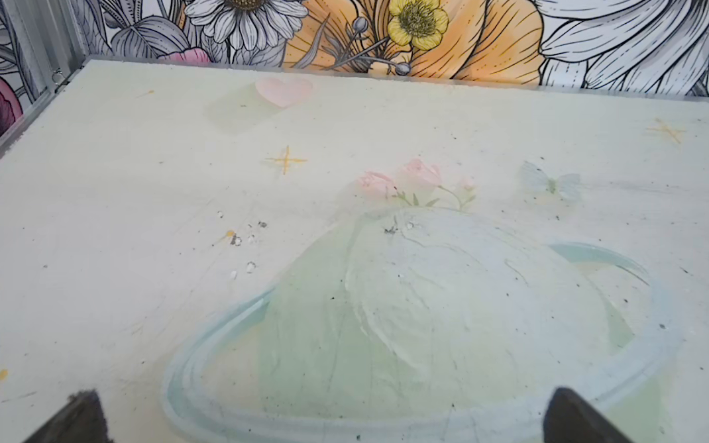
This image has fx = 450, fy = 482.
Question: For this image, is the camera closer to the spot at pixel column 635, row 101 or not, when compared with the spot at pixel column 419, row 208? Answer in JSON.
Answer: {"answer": false}

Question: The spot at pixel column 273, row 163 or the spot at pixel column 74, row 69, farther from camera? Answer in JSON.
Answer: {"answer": "spot at pixel column 74, row 69"}

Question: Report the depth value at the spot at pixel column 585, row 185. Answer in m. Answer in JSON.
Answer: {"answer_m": 0.344}

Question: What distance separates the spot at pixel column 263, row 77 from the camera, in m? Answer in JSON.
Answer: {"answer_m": 0.423}

